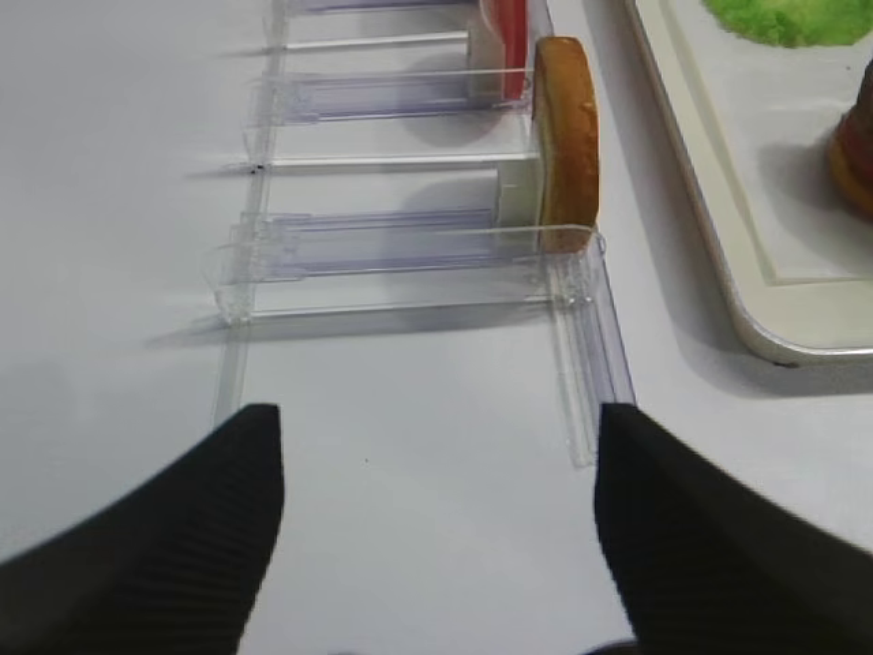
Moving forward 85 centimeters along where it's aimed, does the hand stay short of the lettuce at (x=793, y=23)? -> no
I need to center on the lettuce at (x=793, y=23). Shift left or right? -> My answer: right.
